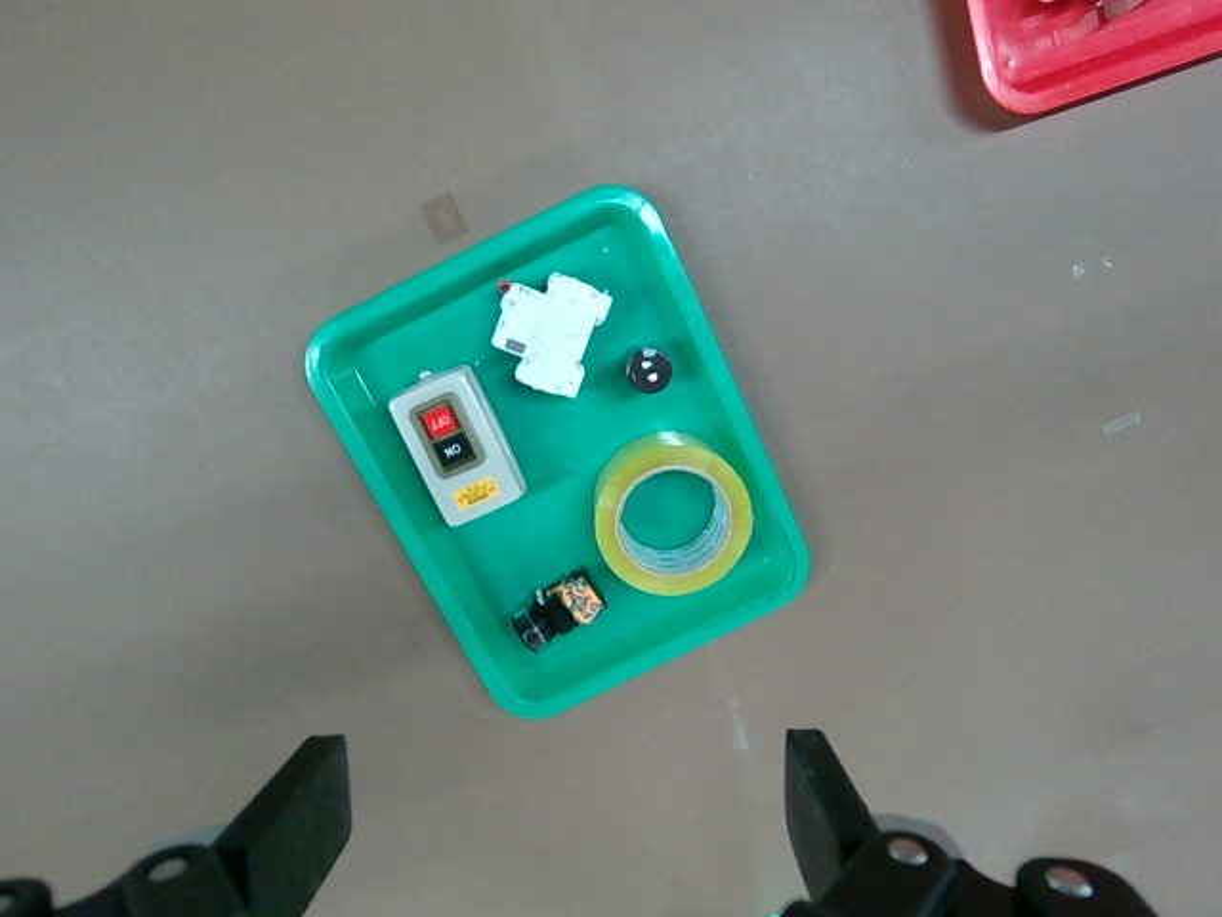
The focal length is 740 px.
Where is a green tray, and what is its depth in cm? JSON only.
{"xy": [384, 373], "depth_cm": 52.2}
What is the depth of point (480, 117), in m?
0.491
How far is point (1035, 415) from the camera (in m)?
0.567
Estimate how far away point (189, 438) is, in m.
0.523
